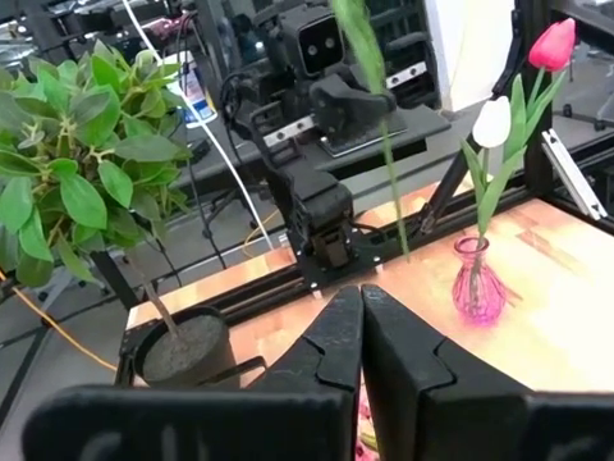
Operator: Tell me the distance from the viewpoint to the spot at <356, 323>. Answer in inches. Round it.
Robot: 3 inches
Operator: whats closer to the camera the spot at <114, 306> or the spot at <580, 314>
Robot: The spot at <580, 314>
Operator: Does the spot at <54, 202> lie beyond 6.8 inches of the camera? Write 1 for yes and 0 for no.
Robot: 1
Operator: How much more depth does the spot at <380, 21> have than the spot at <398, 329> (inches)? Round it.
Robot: 131 inches
